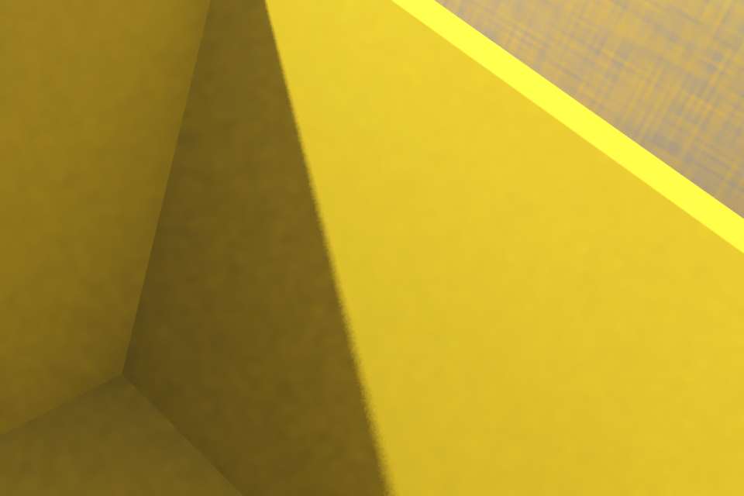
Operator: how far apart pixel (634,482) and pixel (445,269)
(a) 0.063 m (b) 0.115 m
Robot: (a) 0.063 m
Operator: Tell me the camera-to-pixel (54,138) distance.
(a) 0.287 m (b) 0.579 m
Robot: (a) 0.287 m
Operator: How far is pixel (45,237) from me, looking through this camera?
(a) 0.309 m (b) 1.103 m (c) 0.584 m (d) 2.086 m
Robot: (a) 0.309 m
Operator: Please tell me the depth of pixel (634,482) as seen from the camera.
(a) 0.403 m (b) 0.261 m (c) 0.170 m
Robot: (b) 0.261 m
